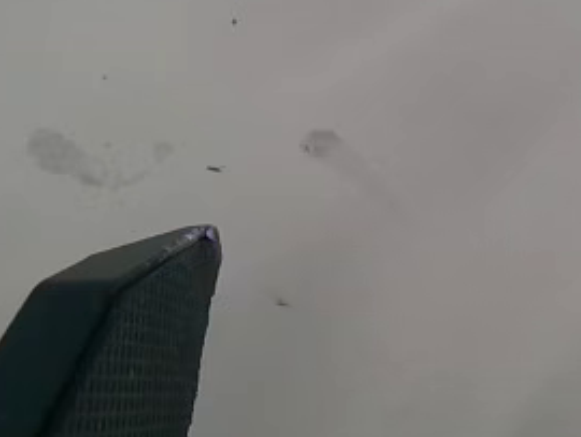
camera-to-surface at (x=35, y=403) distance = 6.7 cm
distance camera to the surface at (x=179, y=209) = 17.8 cm
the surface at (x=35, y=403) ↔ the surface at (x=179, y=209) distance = 11.2 cm
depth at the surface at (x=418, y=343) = 16.3 cm
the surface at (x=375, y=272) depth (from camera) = 17.3 cm
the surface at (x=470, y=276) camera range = 17.5 cm
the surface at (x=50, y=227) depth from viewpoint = 17.2 cm
